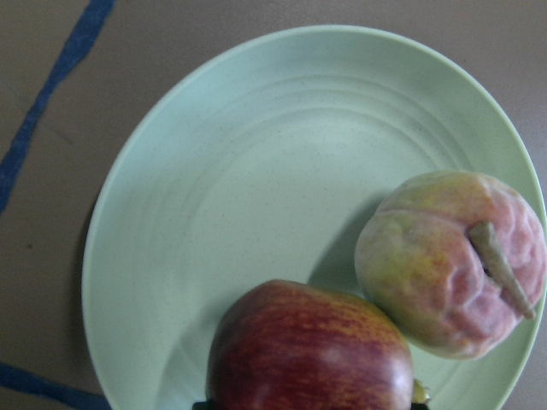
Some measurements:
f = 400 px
How far is the spot at pixel (390, 202) from where the picture was taken? -> 17.2 centimeters
How far is the spot at pixel (286, 18) from where the picture was taken? -> 19.4 centimeters
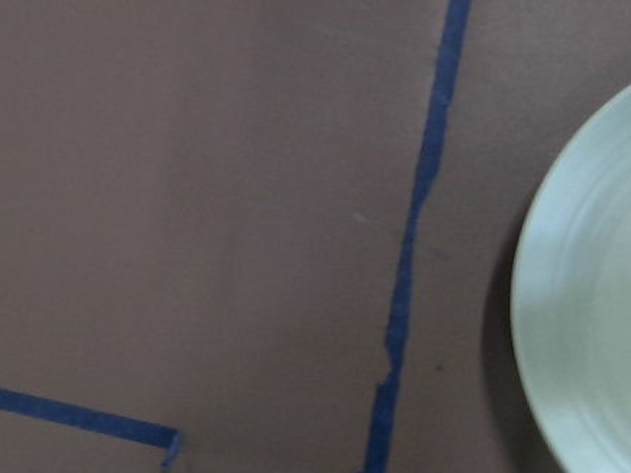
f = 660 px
How far is the spot at pixel (431, 417) from where the picture was taken? -> 29.2 centimeters
How far is the spot at pixel (214, 390) from where the picture was taken? -> 30.4 centimeters
